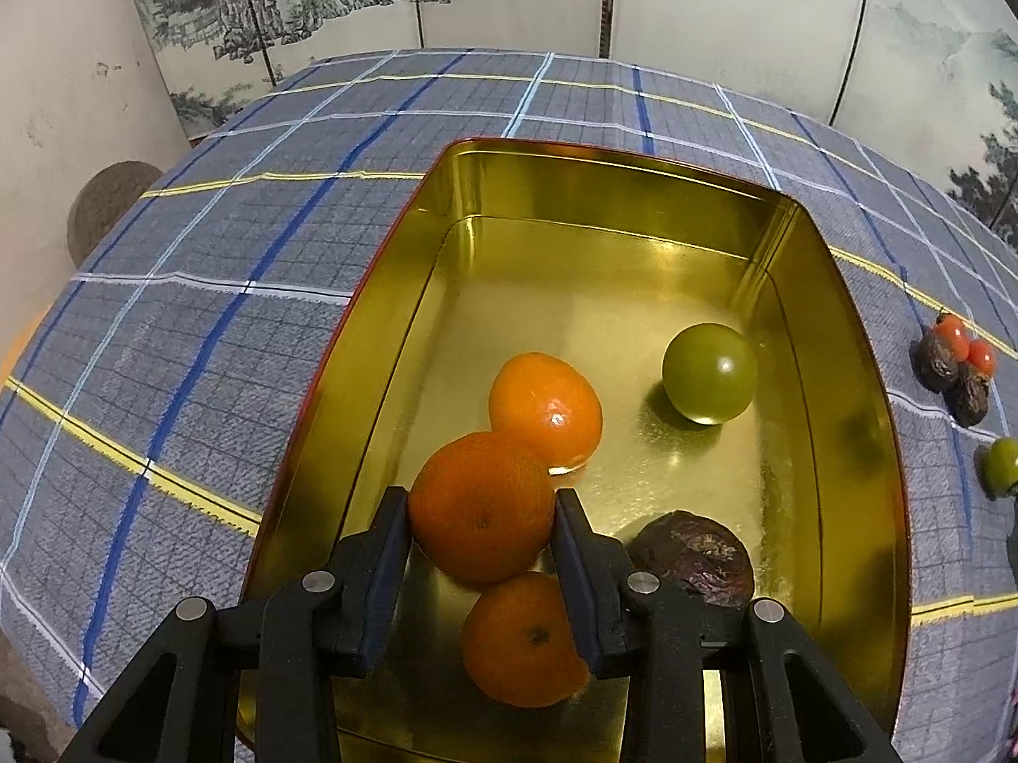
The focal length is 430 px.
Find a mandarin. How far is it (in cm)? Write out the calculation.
Location: (541, 400)
Opposite edges: (498, 373), (597, 444)
Span in the image = √((597 − 498)² + (444 − 373)²) = 122 px
Real span ≈ 3.8 cm
Distance = focal length × real span ÷ span in the image = 430 × 3.8 ÷ 122 = 13.4 cm
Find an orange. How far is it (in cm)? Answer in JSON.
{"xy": [521, 658], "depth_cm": 8.9}
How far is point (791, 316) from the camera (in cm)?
16.5
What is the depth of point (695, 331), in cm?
13.5
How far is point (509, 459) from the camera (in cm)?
11.0
